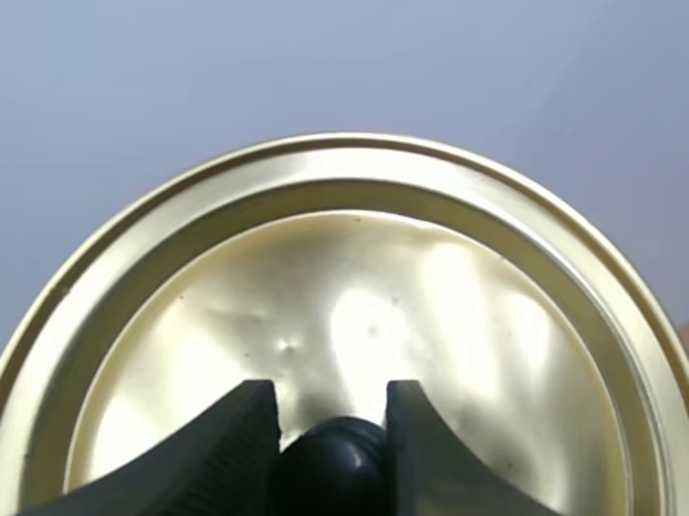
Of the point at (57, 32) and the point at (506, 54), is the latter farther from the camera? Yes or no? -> yes
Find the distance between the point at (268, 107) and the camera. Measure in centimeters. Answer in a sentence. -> That's 34.9cm.
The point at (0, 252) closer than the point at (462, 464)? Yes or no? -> no
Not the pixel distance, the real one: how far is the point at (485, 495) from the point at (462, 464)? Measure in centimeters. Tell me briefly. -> 1.1cm
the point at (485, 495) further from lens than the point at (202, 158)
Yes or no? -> no
